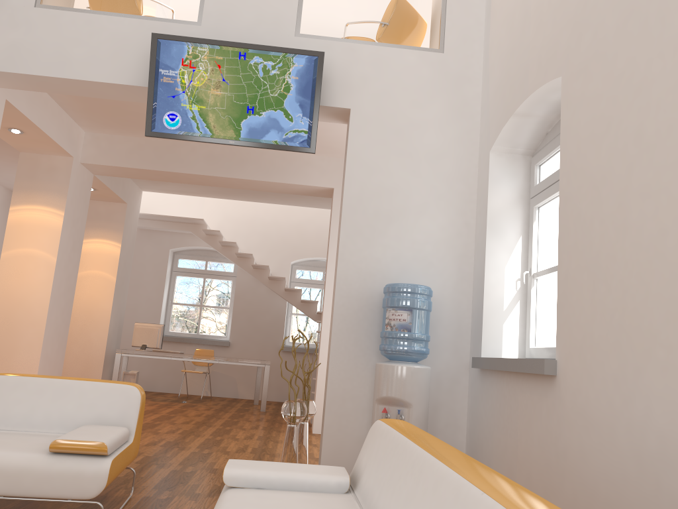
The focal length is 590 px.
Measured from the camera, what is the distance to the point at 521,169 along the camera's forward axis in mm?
4674

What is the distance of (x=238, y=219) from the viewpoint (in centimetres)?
1126

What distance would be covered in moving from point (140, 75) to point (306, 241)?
6569 mm

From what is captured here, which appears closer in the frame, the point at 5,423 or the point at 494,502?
the point at 494,502

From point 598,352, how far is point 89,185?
675cm

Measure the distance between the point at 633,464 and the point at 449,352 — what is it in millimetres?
2389

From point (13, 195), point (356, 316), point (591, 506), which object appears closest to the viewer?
point (591, 506)

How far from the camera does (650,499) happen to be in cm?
220

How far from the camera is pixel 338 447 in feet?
14.9

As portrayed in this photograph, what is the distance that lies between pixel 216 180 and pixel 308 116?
3.01 meters

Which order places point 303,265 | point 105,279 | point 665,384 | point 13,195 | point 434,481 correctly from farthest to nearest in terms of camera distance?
1. point 303,265
2. point 105,279
3. point 13,195
4. point 665,384
5. point 434,481

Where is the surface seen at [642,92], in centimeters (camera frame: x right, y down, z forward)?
(130, -69, 252)

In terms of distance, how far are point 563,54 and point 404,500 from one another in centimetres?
273

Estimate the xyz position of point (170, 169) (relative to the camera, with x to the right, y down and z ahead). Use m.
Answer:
(-2.09, -1.05, 7.30)

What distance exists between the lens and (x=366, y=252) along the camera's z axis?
4792 mm

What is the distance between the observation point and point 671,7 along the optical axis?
7.76 ft

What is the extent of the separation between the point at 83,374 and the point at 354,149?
6.12m

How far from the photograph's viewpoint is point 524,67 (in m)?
4.06

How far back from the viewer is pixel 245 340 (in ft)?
35.7

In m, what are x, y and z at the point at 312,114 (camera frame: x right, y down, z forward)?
(-0.22, -1.14, 4.81)

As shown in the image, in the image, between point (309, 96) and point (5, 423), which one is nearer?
point (5, 423)

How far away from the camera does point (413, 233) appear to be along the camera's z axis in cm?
485
